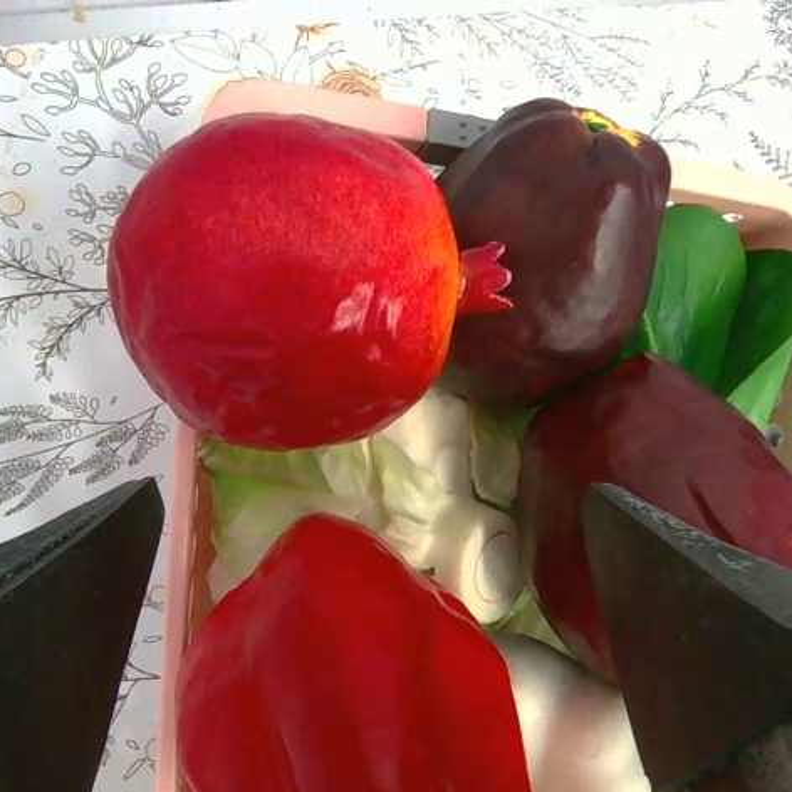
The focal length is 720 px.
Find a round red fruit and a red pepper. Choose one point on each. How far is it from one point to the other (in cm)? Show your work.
Round red fruit: pixel (286, 277), depth ≈ 12.7 cm
Red pepper: pixel (336, 672), depth ≈ 13.7 cm
Gap in the image plane ≈ 7.3 cm
Depth gap = 13.7 - 12.7 = 1.0 cm
Total distance = √(gap in the image plane² + depth gap²) = √(7.3² + 1.0²) = 7.4 cm
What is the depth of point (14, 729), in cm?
9.1
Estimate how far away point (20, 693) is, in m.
0.092
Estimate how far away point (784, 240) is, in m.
0.253
